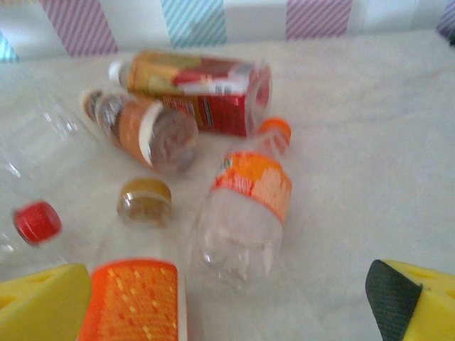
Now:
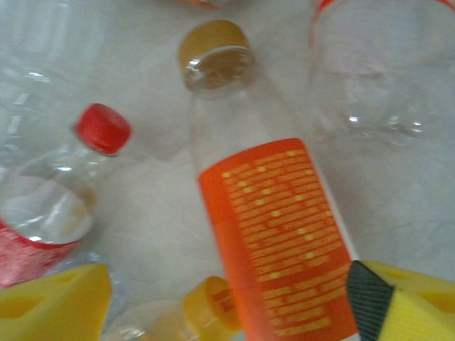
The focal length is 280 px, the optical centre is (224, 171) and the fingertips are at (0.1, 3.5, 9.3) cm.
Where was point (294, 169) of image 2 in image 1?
[161, 283]
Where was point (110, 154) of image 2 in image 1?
[31, 243]
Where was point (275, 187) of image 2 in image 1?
[141, 291]
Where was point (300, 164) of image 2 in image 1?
[167, 281]
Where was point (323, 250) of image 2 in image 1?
out of view
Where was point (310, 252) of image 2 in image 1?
out of view
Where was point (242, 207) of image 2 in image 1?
[110, 298]
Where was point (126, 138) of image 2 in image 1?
[51, 235]
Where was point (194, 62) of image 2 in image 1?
[129, 196]
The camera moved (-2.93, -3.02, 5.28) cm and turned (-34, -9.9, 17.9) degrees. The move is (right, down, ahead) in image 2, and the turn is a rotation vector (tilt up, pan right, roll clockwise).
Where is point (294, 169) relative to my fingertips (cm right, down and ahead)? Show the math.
In image 1: (161, 283)
Lens distortion: small
Without the rotation = (161, 283) rotated by (34, 9.9, -17.9) degrees = (222, 118)
Parallax in x = 222 − 294 = -72 px
Pixels from centre = 222 − 224 = -2 px
Depth = (focal length × move right − pixels from centre × move ahead) / parallax = (280 × (-2.93) − (-2) × 5.28) / (-72) = (-820.4 − (-10.56)) / (-72) = -809.84 / (-72) = 11.2 cm
Right of the camera = (x − centre x) × depth / focal length = (294 − 224) × 11.2 / 280 = 2.8 cm
Down from the camera = (y − centre y) × depth / focal length = (169 − 171) × 11.2 / 280 = -0.1 cm
Offset = (right, down, depth) − fingertips = (2.8, -0.1, 11.2) − (0.1, 3.5, 9.3) = (2.7, -3.6, 1.9) cm
Between the fingers? no
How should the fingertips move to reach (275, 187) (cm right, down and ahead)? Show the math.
In image 1: (141, 291)
Lens distortion: small
Without the rotation = (141, 291) rotated by (34, 9.9, -17.9) degrees = (208, 129)
Parallax in x = 208 − 275 = -67 px
Pixels from centre = 208 − 224 = -16 px
Depth = (focal length × move right − pixels from centre × move ahead) / parallax = (280 × (-2.93) − (-16) × 5.28) / (-67) = (-820.4 − (-84.48)) / (-67) = -735.92 / (-67) = 11.0 cm
Right of the camera = (x − centre x) × depth / focal length = (275 − 224) × 11.0 / 280 = 2.0 cm
Down from the camera = (y − centre y) × depth / focal length = (187 − 171) × 11.0 / 280 = 0.6 cm
Offset = (right, down, depth) − fingertips = (2.0, 0.6, 11.0) − (0.1, 3.5, 9.3) = (1.9, -2.9, 1.7) cm
Between the fingers? no
